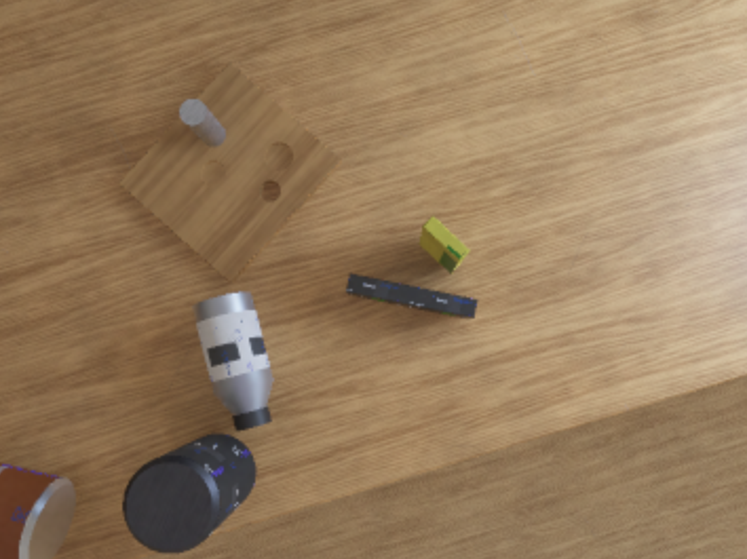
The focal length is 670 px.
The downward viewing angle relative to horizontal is 84°.
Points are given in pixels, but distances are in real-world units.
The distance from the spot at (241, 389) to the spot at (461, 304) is 7.3 inches.
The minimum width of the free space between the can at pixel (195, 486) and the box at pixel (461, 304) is 6.1 inches.
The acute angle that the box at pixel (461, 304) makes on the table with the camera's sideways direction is 12°.
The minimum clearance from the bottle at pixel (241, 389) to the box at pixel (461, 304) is 3.1 inches.
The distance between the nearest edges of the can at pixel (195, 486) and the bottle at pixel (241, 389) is 0.4 inches.
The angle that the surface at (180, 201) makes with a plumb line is 90°.
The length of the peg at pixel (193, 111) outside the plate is 2.2 inches.
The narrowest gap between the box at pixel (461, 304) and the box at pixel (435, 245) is 0.8 inches.
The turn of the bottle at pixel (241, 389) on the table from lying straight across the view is 75°.
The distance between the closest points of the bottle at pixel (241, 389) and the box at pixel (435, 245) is 5.8 inches.
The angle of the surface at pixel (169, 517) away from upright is 90°.
